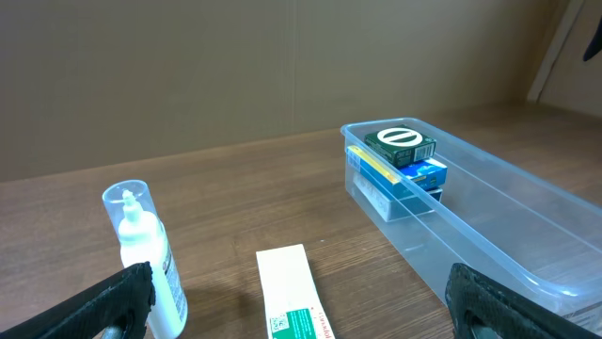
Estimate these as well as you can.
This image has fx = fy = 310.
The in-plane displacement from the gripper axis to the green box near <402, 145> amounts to 0.121 m to the right and 0.064 m down.
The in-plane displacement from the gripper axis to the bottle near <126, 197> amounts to 0.121 m to the left and 0.037 m down.
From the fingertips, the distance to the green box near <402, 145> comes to 0.308 m.
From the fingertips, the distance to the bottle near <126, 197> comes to 0.167 m.
